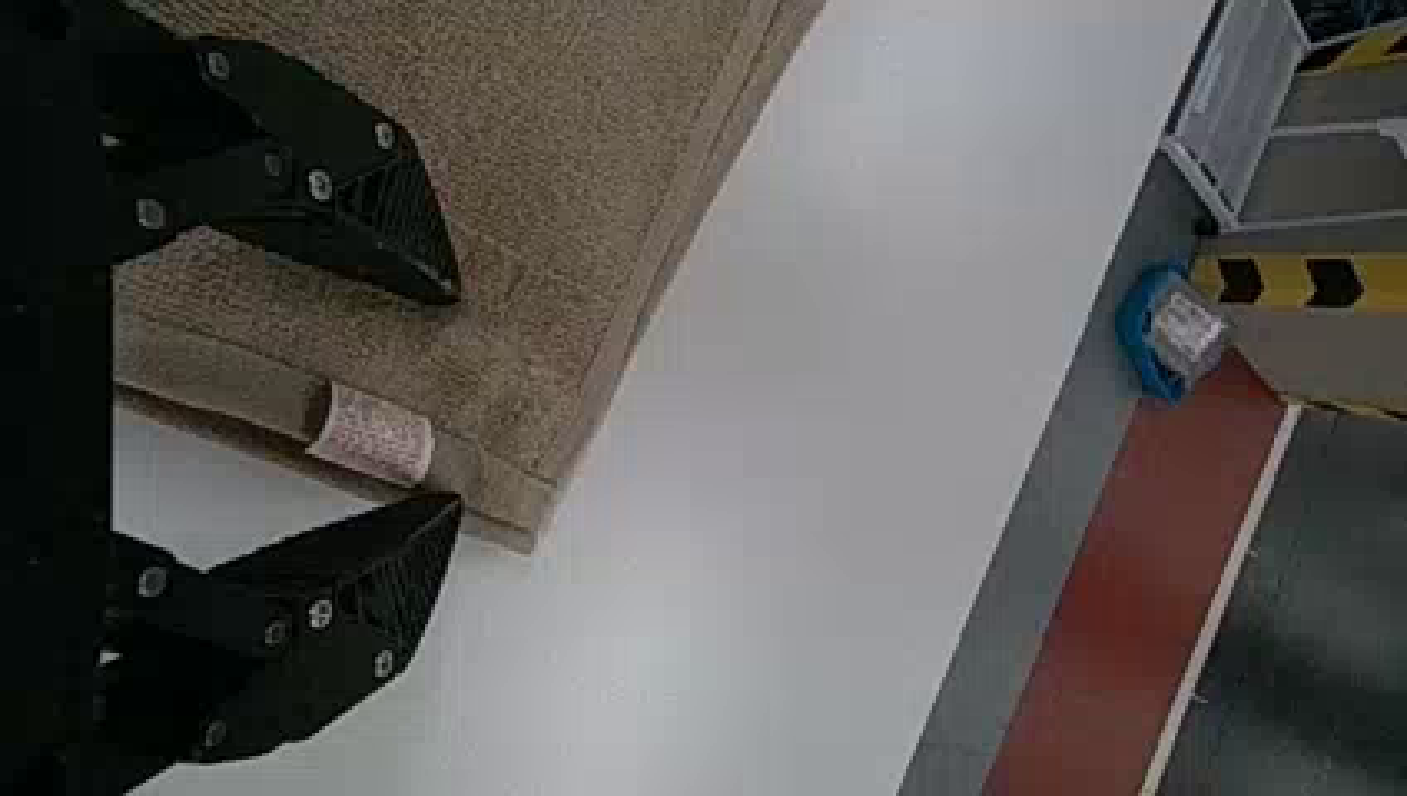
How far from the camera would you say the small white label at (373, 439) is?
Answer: Maybe 18 centimeters.
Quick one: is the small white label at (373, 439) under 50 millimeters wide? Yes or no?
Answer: yes
